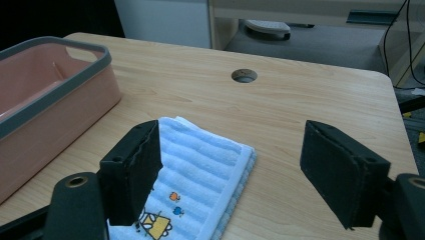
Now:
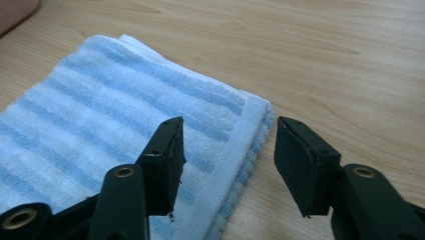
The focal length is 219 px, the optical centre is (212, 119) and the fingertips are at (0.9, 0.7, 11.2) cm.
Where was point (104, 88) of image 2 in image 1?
[172, 143]
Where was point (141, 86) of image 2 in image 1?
[191, 142]
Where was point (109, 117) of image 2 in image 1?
[177, 157]
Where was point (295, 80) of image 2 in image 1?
[267, 137]
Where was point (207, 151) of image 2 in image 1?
[225, 171]
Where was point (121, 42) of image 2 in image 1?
[178, 120]
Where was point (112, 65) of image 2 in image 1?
[174, 132]
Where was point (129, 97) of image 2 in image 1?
[185, 147]
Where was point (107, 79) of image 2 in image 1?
[173, 139]
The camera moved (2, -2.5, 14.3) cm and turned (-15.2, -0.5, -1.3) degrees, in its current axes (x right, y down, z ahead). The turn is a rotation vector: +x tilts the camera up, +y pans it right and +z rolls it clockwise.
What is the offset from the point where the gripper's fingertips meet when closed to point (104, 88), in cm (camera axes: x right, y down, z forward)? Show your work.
Same point in image 1: (172, 143)
Lens distortion: small
Without the rotation = (172, 143) rotated by (15.2, 0.5, 1.3) degrees = (174, 84)
Disparity in x = 174 − 104 = 70 px
Pixels from centre = 174 − 212 = -38 px
Depth = (focal length × move right − pixels from centre × move ahead) ÷ disparity = (219 × 2 − (-38) × 14.3) ÷ 70 = (438 − (-543.4)) ÷ 70 = 981.4 ÷ 70 = 14.0 cm
Right of the camera = (x − centre x) × depth ÷ focal length = (104 − 212) × 14.0 ÷ 219 = -6.9 cm
Down from the camera = (y − centre y) × depth ÷ focal length = (88 − 119) × 14.0 ÷ 219 = -2.0 cm
Offset = (right, down, depth) − fingertips = (-6.9, -2.0, 14.0) − (0.9, 0.7, 11.2) = (-7.8, -2.7, 2.8) cm
Would closing now pinch that exact spot? no
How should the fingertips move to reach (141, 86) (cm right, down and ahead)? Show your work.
Same point in image 1: (191, 142)
Lens distortion: small
Without the rotation = (191, 142) rotated by (15.2, 0.5, 1.3) degrees = (193, 83)
Disparity in x = 193 − 141 = 52 px
Pixels from centre = 193 − 212 = -19 px
Depth = (focal length × move right − pixels from centre × move ahead) ÷ disparity = (219 × 2 − (-19) × 14.3) ÷ 52 = (438 − (-271.7)) ÷ 52 = 709.7 ÷ 52 = 13.6 cm
Right of the camera = (x − centre x) × depth ÷ focal length = (141 − 212) × 13.6 ÷ 219 = -4.4 cm
Down from the camera = (y − centre y) × depth ÷ focal length = (86 − 119) × 13.6 ÷ 219 = -2.0 cm
Offset = (right, down, depth) − fingertips = (-4.4, -2.0, 13.6) − (0.9, 0.7, 11.2) = (-5.3, -2.7, 2.4) cm
Would closing now pinch that exact spot? no
